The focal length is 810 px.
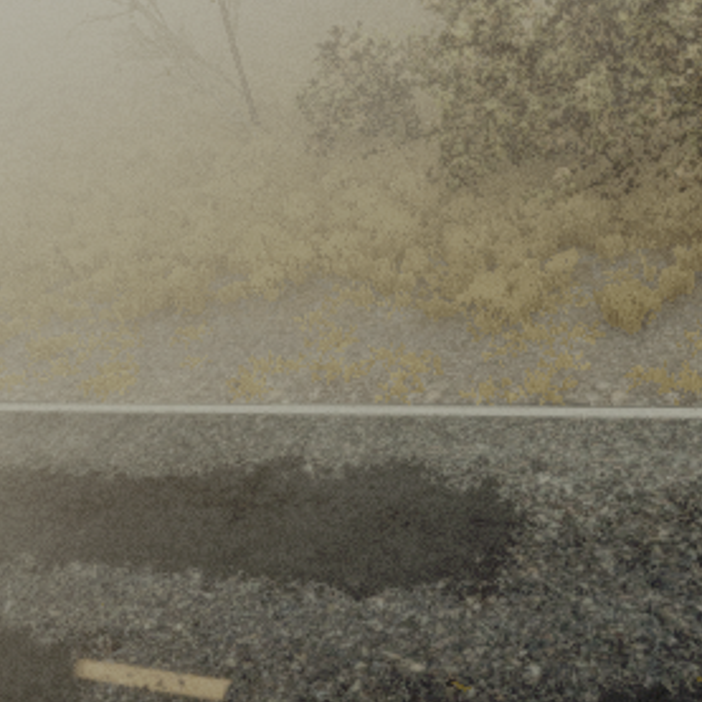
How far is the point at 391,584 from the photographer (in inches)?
270

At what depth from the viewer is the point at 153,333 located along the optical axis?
11971 millimetres

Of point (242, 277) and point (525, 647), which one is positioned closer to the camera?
point (525, 647)

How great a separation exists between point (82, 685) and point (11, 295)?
8.58 meters

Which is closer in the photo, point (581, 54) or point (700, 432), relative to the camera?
point (700, 432)

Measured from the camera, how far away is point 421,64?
11.9 m

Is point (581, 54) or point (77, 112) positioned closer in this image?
point (581, 54)

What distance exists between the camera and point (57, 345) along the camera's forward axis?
12.1 meters

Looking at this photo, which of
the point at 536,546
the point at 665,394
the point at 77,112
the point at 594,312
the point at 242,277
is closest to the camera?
the point at 536,546

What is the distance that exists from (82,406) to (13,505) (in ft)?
6.09

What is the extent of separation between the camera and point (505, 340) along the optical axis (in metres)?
9.83

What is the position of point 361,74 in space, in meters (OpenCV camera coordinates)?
(0.17, -5.21, 15.78)

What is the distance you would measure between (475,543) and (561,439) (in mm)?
1571

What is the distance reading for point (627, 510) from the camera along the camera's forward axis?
22.9 ft

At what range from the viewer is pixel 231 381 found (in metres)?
10.3

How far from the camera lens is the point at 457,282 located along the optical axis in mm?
10496

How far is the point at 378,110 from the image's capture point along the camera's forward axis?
51.3 ft

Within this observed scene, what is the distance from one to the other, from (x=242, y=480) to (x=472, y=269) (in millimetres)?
4080

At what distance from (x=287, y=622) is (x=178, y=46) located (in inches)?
470

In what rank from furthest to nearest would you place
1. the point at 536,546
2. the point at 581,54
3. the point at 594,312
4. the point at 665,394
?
the point at 581,54 > the point at 594,312 > the point at 665,394 > the point at 536,546

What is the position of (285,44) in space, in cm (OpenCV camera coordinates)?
(-187, -848, 2314)

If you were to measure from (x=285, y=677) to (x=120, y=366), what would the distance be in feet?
20.3
